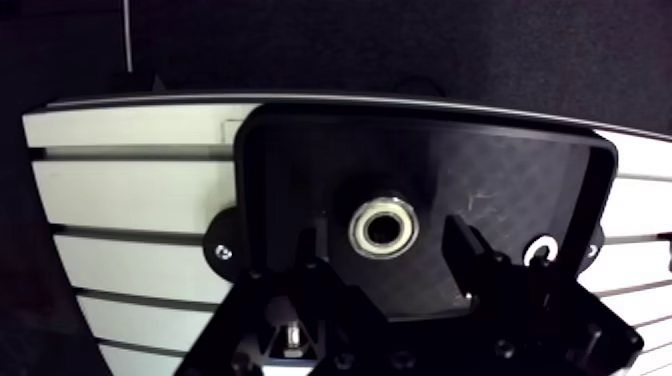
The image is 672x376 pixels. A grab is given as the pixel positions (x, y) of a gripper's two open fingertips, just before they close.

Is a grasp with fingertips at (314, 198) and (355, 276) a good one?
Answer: No

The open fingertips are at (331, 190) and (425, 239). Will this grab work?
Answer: Yes

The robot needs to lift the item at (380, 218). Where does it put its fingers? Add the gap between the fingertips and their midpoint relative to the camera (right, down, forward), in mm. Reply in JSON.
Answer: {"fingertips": [[327, 235], [433, 201]], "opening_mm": 55, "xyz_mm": [29, 13, 186]}

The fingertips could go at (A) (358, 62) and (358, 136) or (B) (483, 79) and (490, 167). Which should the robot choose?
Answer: B

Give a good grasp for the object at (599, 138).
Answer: [[456, 150], [465, 92]]

